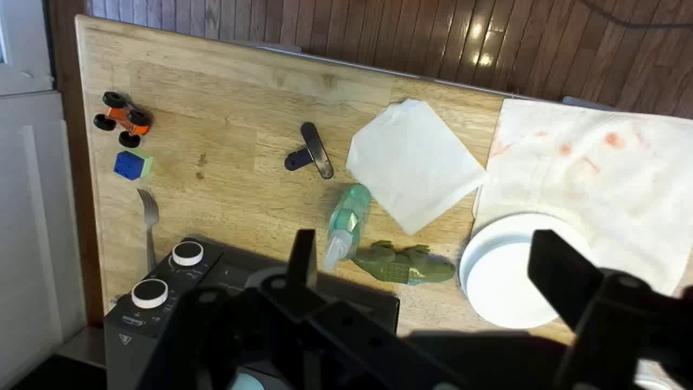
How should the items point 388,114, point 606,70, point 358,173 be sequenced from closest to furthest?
point 388,114
point 358,173
point 606,70

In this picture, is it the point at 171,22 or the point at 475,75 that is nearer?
the point at 475,75

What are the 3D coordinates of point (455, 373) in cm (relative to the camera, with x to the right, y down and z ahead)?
(2.0, 3.4, 7.6)

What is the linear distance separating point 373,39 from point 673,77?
0.957 meters

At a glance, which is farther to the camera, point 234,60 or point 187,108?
point 187,108

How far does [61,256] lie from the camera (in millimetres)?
1942

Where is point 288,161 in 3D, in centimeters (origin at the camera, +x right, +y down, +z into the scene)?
(-8.5, -5.1, 55.7)

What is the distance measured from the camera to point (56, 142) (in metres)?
1.761

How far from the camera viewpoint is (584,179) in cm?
50.9

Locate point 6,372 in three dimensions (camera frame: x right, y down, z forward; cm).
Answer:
(-155.4, 79.2, 180.3)

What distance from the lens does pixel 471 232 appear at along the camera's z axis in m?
0.566

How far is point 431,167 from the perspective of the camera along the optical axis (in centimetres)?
54.4

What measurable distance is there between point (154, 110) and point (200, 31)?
106.5 cm

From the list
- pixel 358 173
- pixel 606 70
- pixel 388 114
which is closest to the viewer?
pixel 388 114

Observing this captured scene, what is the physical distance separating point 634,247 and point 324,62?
479 mm

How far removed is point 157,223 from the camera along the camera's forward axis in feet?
2.236

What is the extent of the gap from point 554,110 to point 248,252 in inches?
19.61

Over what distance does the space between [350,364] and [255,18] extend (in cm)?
156.4

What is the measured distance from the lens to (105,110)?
618mm

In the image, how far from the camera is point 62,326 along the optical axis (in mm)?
2058

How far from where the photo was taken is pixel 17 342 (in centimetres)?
182.6

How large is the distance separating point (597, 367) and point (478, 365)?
2.3 cm

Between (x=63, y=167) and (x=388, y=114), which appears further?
(x=63, y=167)
